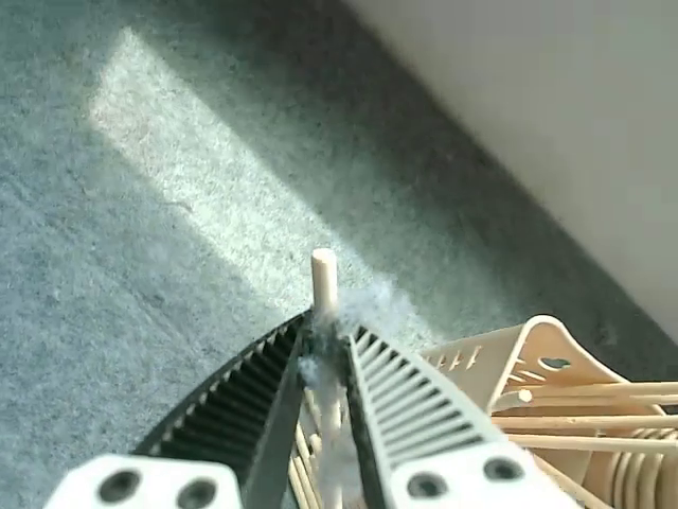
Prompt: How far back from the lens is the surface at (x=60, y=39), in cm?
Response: 33.4

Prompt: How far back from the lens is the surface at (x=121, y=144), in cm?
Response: 33.1

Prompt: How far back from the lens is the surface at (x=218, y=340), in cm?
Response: 31.9

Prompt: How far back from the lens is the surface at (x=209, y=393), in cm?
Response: 9.5

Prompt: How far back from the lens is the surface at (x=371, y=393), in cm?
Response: 9.7

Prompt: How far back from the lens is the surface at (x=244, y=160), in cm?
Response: 36.2

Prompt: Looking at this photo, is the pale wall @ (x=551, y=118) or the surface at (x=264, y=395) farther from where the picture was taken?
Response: pale wall @ (x=551, y=118)

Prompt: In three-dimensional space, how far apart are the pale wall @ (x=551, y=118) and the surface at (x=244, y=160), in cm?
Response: 25.2

